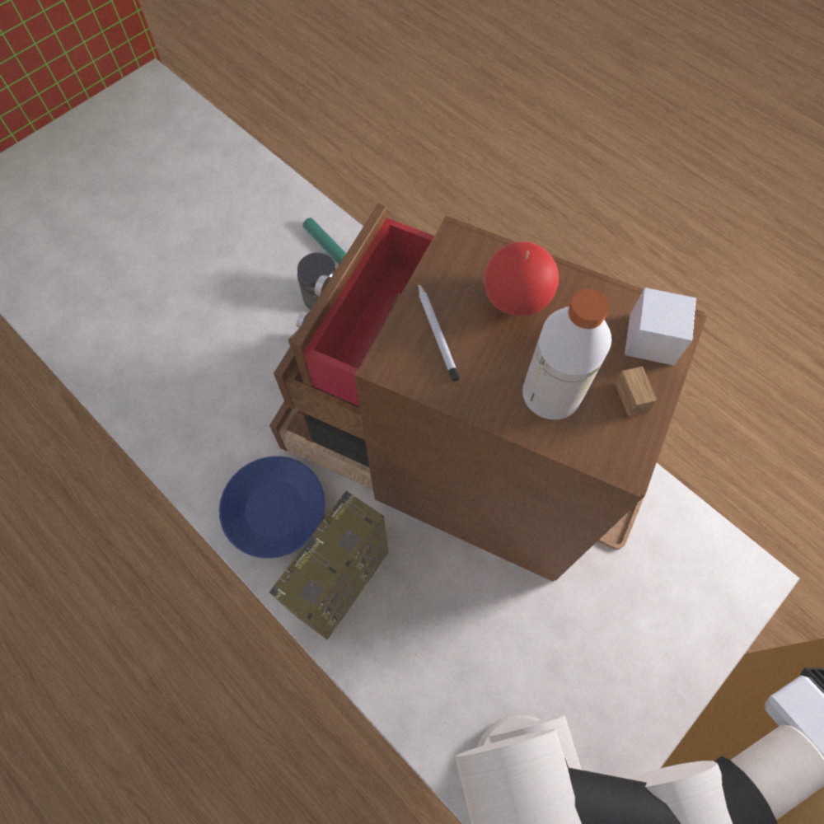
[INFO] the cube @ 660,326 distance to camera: 66.4 cm
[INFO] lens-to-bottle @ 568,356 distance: 57.3 cm
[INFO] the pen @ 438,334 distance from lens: 70.9 cm
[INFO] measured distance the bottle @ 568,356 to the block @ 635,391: 12.6 cm
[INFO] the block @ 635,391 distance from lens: 66.1 cm
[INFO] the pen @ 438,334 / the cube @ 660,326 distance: 21.9 cm
